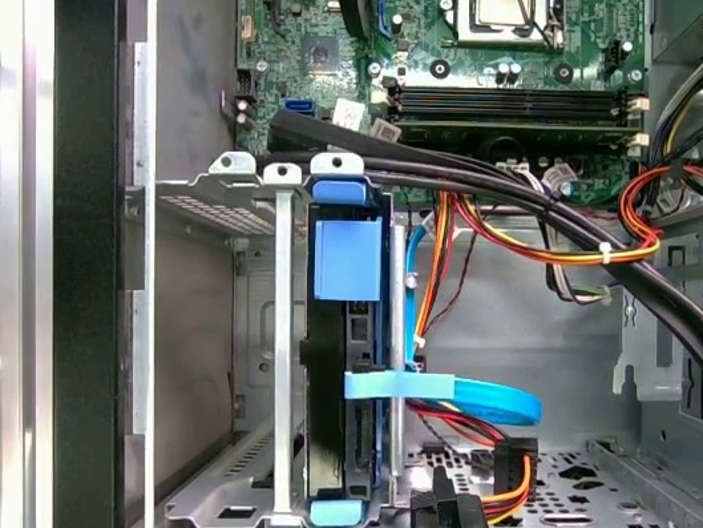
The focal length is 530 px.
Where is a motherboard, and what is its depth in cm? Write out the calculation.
Pixel: (488, 71)
Endpoints: (237, 93), (643, 93)
Apparent span = 643 - 237 = 406 px
True span ≈ 23.7 cm
Depth = focal length × true span / apparent span = 530 × 23.7 / 406 = 30.9 cm
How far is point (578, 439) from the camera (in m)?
0.33
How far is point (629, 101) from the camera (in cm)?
30.1
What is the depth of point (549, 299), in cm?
33.2
